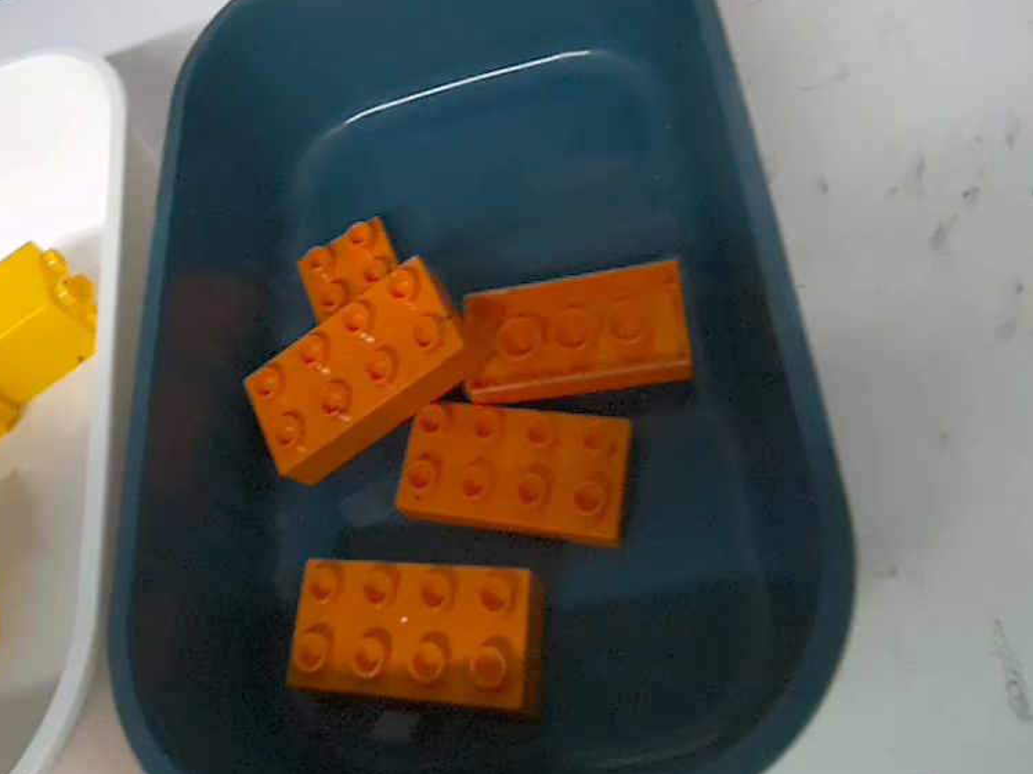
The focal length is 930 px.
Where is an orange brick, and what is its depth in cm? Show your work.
Pixel: (397, 630)
Endpoints: (297, 615), (533, 643)
Apparent size = sqrt((533 - 297)**2 + (643 - 615)**2) = 238 px
True size ~ 6.4 cm
Distance = focal length * true size / apparent size = 930 * 6.4 / 238 = 25.0 cm
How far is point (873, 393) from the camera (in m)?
0.250
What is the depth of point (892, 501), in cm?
23.7
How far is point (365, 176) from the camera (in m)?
0.336
